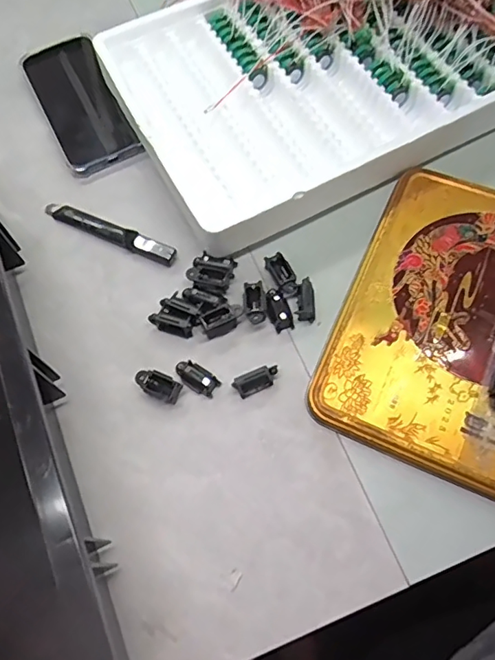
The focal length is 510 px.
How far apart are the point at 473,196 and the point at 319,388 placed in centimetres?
21.3

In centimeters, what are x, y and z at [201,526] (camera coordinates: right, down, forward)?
(-3.2, 13.5, 35.3)

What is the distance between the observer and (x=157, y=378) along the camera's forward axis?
383mm

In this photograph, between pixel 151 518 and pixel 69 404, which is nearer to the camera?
pixel 151 518

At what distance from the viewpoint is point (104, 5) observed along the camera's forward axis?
1.860 feet

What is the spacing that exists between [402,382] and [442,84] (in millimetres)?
274

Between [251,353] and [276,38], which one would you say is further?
[276,38]

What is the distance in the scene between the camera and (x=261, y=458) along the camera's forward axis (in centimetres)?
37.0

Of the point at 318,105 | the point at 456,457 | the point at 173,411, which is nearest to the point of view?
the point at 456,457

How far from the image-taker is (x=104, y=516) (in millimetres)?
357

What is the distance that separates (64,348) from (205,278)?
126 millimetres

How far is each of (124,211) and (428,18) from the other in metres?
0.336

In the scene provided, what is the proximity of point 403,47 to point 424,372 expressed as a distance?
0.305 m

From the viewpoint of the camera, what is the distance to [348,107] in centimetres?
45.9

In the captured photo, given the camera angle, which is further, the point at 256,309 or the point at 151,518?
the point at 256,309

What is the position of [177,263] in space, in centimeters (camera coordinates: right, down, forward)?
(-5.9, -5.7, 43.6)

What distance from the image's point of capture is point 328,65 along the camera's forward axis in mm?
491

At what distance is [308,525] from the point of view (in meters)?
0.351

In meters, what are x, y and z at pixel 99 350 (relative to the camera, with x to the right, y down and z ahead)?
(-0.119, 0.016, 0.411)

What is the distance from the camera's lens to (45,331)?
0.418 m

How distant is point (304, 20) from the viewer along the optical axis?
47.6 centimetres

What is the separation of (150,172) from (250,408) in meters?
0.240

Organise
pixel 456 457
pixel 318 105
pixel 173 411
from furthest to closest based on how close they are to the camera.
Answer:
pixel 318 105, pixel 173 411, pixel 456 457
